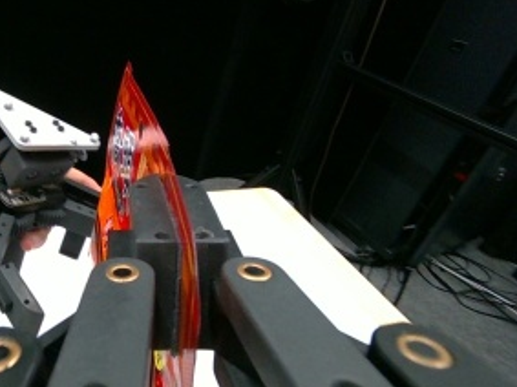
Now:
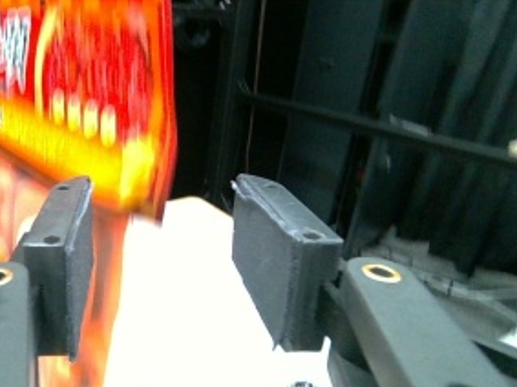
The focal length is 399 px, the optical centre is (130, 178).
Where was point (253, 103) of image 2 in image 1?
[354, 78]
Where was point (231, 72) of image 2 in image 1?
[338, 39]
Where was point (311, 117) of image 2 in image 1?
[422, 110]
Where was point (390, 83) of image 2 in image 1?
out of view
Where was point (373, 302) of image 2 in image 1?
on the gripper
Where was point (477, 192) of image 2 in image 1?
out of view
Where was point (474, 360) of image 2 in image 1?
on the gripper
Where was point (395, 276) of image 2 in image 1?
on the gripper
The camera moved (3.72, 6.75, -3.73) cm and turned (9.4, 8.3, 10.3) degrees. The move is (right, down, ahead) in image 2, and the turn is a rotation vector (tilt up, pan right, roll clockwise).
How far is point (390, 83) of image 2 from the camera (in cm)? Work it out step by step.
Same point in image 1: out of view, so can't triangulate
Depth by eye ~ 153.9 cm
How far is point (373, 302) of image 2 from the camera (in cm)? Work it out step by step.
Same point in image 1: it moves with the camera, so can't triangulate
Depth by eye ~ 5.9 cm
